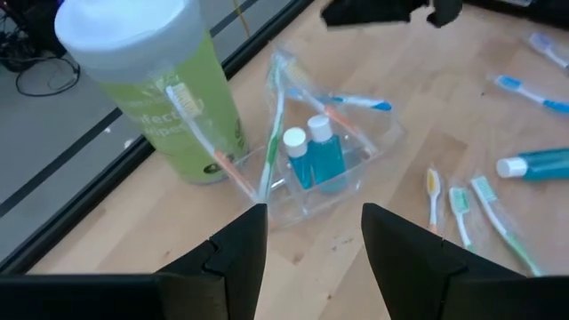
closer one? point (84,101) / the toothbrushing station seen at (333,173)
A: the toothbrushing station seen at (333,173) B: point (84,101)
A: the toothbrushing station seen at (333,173)
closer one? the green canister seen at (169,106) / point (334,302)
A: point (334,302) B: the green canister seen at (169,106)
B: the green canister seen at (169,106)
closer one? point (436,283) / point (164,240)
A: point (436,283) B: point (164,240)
A: point (436,283)
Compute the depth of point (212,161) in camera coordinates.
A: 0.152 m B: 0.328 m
B: 0.328 m
